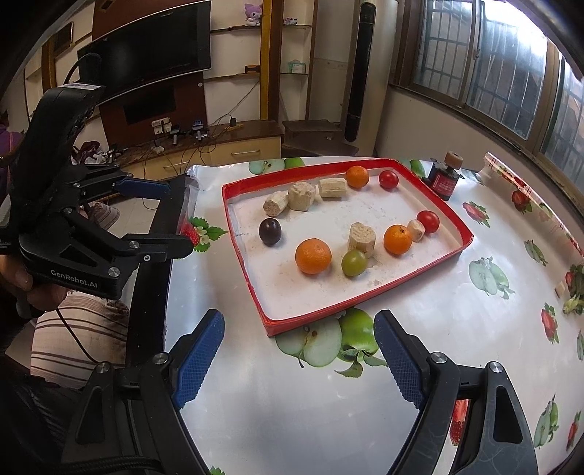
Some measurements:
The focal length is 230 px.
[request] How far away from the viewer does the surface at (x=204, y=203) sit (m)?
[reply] 0.292 m
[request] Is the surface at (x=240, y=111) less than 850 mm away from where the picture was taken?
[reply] No
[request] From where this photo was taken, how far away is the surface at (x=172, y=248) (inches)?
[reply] 5.6 in
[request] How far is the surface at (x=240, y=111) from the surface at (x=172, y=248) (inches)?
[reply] 82.1 in
